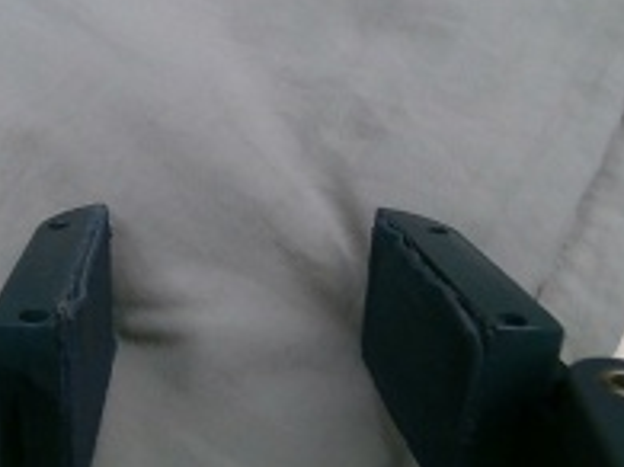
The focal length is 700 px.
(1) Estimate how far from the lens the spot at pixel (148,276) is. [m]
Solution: Approximately 0.101 metres
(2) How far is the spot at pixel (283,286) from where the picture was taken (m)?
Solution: Approximately 0.103 metres
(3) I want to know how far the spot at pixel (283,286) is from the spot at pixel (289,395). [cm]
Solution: Approximately 1.6 centimetres
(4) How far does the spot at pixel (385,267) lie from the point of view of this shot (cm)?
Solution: Approximately 9.6 centimetres
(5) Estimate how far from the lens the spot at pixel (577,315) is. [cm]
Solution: Approximately 10.6 centimetres
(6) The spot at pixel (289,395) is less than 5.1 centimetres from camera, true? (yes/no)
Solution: No
